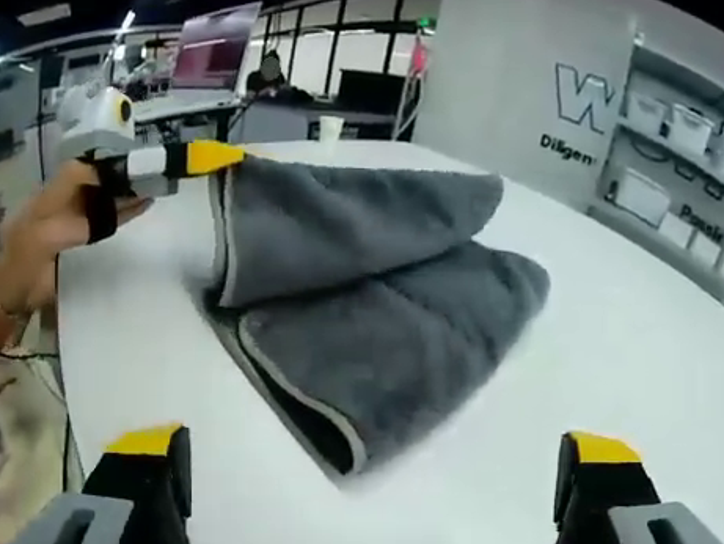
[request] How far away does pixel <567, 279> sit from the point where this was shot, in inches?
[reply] 16.9 in
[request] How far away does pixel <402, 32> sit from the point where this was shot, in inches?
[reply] 124.1 in
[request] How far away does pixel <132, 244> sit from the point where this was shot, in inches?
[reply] 12.7 in
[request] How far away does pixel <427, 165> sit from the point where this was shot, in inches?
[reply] 36.0 in
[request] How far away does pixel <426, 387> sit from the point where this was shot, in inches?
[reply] 8.0 in
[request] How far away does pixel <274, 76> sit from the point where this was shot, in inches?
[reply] 110.4 in
